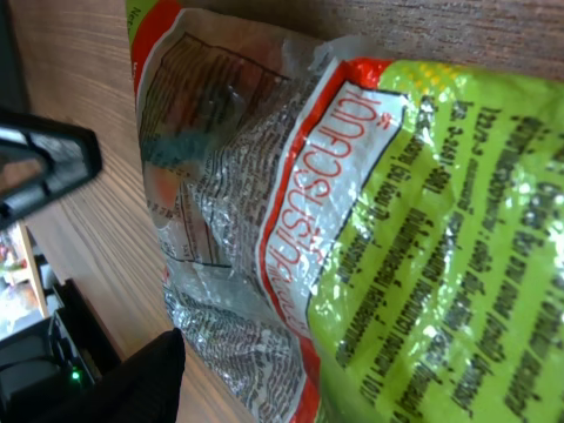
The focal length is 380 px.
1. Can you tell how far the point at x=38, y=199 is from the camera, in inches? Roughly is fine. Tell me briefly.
Approximately 5 inches.
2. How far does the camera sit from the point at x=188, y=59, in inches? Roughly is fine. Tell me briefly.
About 4 inches from the camera.
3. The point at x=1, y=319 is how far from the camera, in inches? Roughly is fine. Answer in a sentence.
Its depth is about 87 inches.
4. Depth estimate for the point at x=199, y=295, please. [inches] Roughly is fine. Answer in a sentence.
It's 4 inches away.
